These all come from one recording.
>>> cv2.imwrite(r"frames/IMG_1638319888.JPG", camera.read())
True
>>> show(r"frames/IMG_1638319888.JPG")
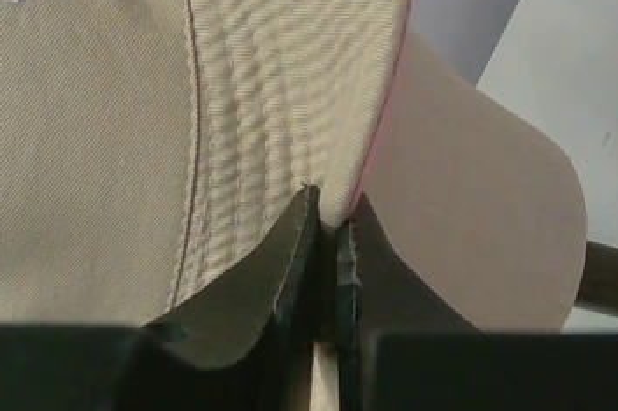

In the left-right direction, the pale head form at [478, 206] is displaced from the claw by 1.5 inches to the right.
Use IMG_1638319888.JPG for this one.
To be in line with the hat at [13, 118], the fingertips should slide 2.7 inches to the left.
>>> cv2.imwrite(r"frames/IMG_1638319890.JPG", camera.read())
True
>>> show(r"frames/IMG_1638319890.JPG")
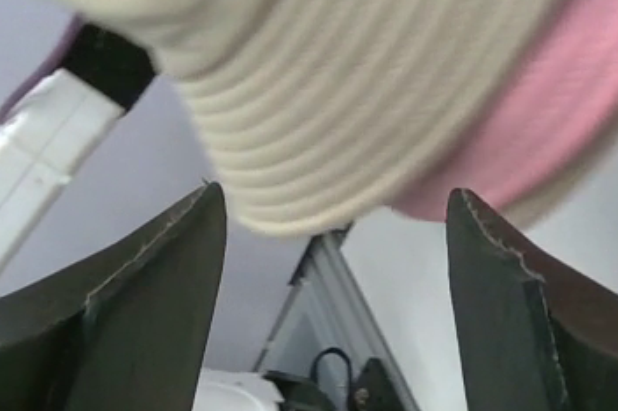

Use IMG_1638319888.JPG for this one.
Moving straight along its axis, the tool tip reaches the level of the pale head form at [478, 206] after 1.1 inches.
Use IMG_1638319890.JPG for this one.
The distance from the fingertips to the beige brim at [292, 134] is 1.8 inches.
